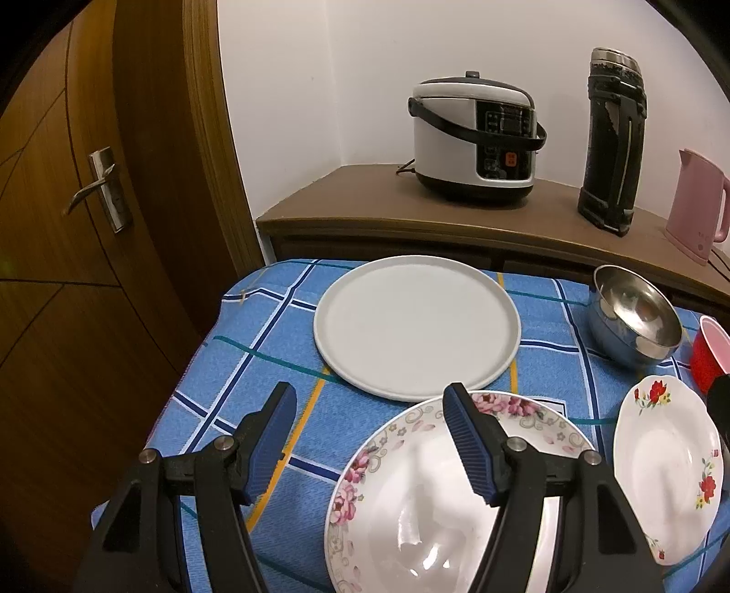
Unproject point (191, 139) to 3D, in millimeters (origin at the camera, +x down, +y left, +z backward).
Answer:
(-222, 225, -253)

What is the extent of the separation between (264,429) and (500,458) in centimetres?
7.3

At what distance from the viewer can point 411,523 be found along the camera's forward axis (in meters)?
0.131

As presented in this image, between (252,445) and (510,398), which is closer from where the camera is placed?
(252,445)

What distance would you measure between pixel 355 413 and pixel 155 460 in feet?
0.503

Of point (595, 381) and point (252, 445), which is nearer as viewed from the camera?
point (252, 445)

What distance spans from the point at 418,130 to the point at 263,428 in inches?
17.22

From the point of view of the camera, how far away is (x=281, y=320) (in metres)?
0.282

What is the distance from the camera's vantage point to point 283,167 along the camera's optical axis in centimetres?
44.6

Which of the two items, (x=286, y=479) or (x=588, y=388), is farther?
(x=588, y=388)

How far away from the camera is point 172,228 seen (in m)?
0.361

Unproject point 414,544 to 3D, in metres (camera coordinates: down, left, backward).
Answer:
(0.135, -0.027, -0.121)

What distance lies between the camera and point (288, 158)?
1.487 ft

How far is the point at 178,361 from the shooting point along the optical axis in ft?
1.600

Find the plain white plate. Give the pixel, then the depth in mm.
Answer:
[417, 326], 260 mm

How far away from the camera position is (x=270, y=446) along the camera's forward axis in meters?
0.082

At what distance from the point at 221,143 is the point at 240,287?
0.205m

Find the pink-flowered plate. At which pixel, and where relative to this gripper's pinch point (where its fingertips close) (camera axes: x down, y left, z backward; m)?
(438, 501), offset (0.081, -0.044, -0.010)

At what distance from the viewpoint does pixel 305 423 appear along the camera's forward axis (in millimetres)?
195
